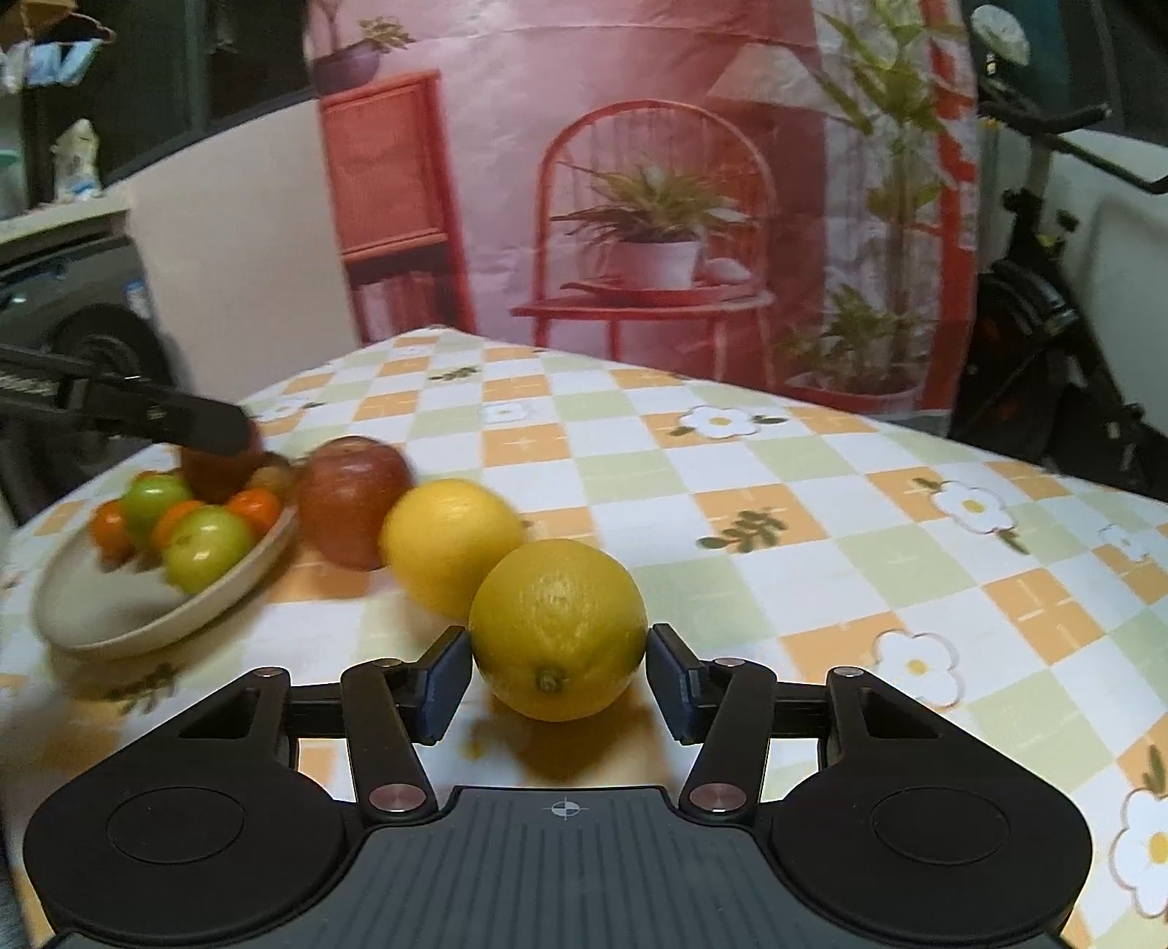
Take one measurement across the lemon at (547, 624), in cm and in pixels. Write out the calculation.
Actual span ≈ 4.4 cm
Opposite edges: (482, 585), (632, 675)
Apparent span = √((632 − 482)² + (675 − 585)²) = 175 px
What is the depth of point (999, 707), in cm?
14.0
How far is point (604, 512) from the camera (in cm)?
27.6
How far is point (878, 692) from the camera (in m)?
0.07
